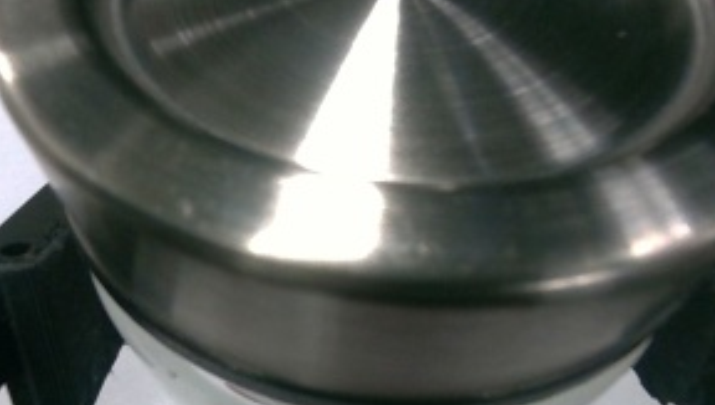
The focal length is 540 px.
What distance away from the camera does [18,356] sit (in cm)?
7.2

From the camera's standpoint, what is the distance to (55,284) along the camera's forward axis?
0.238 ft

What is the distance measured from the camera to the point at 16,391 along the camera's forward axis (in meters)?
0.074

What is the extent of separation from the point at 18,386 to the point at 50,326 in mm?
11

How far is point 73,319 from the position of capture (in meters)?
0.077

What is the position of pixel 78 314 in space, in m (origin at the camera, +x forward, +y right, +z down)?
(0.077, -0.042, 0.017)

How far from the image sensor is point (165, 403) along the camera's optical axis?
7.21 inches

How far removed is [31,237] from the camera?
0.075 m

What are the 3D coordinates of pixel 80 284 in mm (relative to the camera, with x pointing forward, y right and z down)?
(78, -42, 12)

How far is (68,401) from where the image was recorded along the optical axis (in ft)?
0.249

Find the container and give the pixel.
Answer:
[405,147]

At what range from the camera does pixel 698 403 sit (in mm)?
81
